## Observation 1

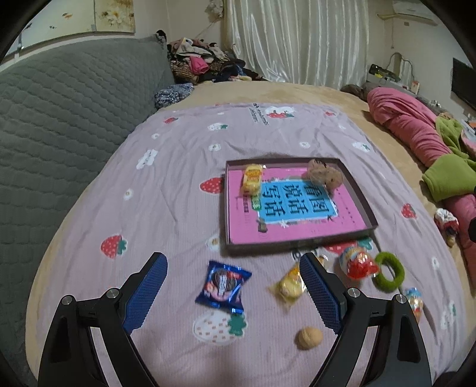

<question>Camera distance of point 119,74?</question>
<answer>Around 61.3 centimeters</answer>
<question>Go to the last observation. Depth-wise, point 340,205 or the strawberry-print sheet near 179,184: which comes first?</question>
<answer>Point 340,205</answer>
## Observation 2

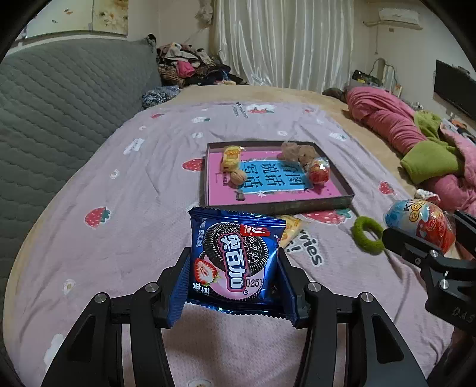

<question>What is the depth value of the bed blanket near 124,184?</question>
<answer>Around 37.6 centimeters</answer>
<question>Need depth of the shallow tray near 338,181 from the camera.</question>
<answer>Around 38.3 centimeters</answer>
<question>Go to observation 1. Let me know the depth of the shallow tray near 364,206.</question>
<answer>Around 33.3 centimeters</answer>
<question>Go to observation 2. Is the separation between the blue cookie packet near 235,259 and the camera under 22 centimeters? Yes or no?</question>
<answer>Yes</answer>
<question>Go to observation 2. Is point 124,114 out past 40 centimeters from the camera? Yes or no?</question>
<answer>Yes</answer>
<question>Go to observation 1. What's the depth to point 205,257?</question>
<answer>Around 30.3 centimeters</answer>
